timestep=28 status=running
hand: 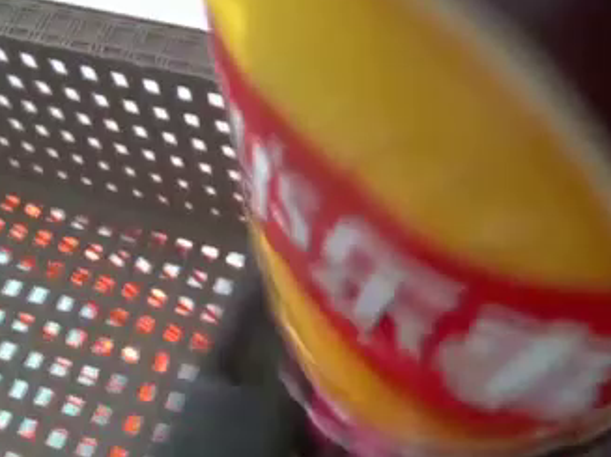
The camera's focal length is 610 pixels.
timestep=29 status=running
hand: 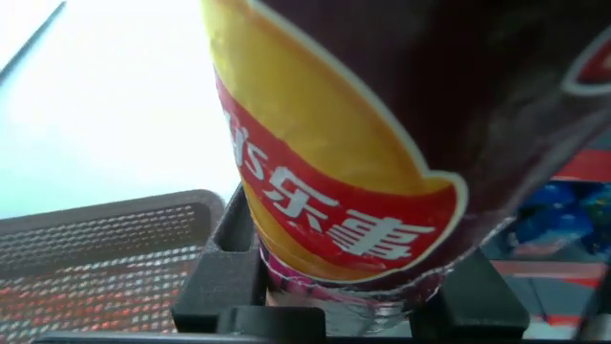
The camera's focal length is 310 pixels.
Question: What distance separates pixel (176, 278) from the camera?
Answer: 0.389 m.

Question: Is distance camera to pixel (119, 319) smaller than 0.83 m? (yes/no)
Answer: Yes.

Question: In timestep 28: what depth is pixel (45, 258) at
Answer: 0.248 m.

